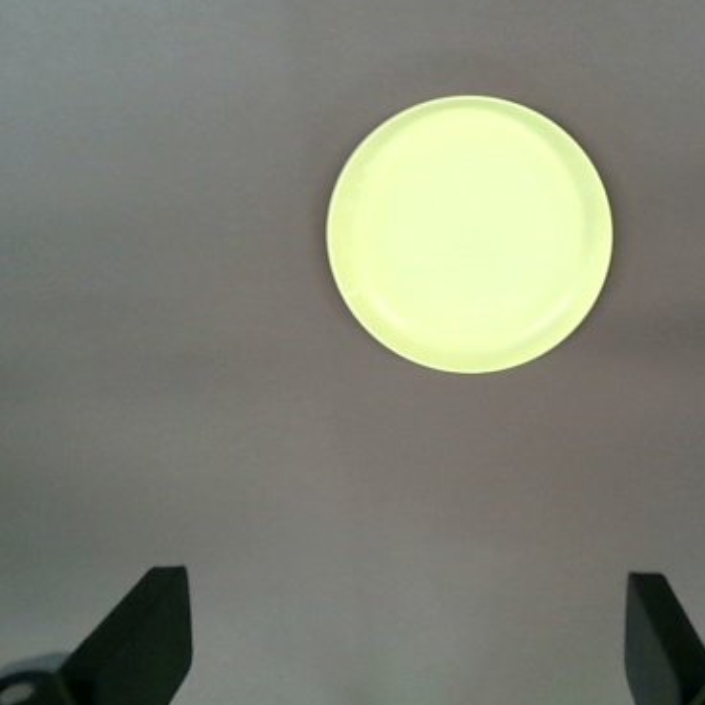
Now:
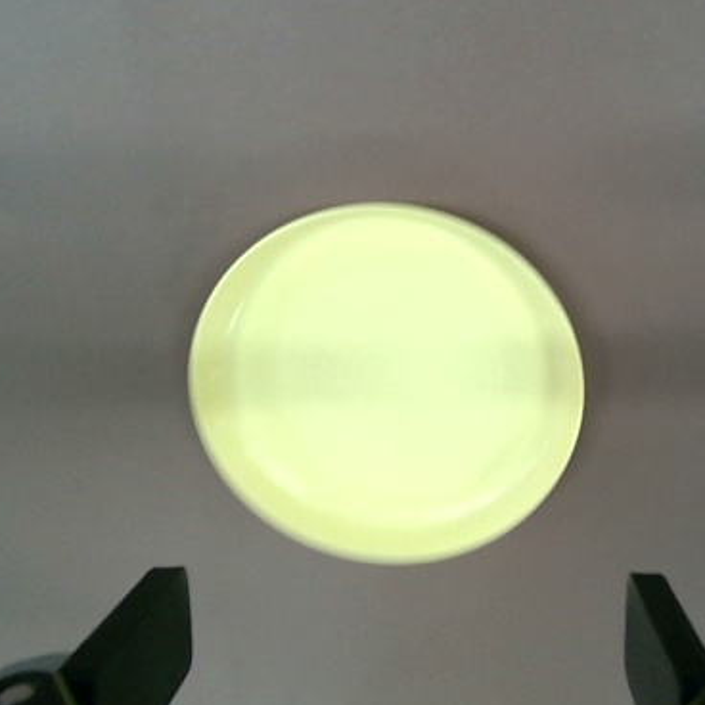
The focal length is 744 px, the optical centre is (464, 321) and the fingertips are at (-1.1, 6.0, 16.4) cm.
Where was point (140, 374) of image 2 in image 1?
[286, 238]
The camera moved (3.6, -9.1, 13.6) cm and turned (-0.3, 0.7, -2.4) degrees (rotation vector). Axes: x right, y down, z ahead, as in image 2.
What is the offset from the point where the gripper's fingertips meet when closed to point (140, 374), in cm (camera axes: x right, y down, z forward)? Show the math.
In image 1: (286, 238)
Lens distortion: small
Corrected for the turn = (286, 238) rotated by (0.3, -0.7, 2.4) degrees = (280, 226)
Shift in y = 226 - 374 = -148 px
Pixels from centre = 226 - 321 = -95 px
Depth = (focal length * move down - pixels from centre * move ahead) / shift = (744 * (-9.1) - (-95) * 13.6) / (-148) = (-6770.4 - (-1292)) / (-148) = -5478.4 / (-148) = 37.0 cm
Right of the camera = (x - centre x) * depth / focal length = (140 - 464) * 37.0 / 744 = -16.1 cm
Down from the camera = (y - centre y) * depth / focal length = (374 - 321) * 37.0 / 744 = 2.6 cm
From the fingertips = (right, down, depth) - fingertips = (-16.1, 2.6, 37.0) - (-1.1, 6.0, 16.4) = (-15.0, -3.4, 20.6) cm
Between the fingers? no
